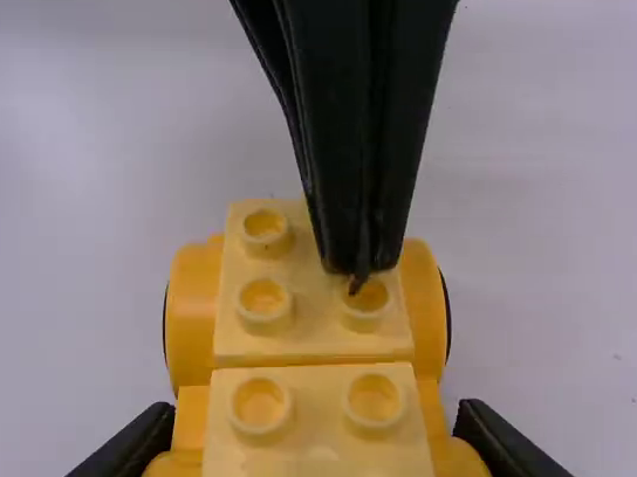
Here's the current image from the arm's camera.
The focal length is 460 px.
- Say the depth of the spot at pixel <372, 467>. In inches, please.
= 2.4
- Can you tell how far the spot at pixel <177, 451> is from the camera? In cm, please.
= 7.4
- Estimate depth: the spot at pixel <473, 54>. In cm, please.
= 23.2
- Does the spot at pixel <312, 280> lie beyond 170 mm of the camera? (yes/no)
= no
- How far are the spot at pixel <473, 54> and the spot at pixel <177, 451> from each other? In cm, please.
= 22.6
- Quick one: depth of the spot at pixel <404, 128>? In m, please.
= 0.061
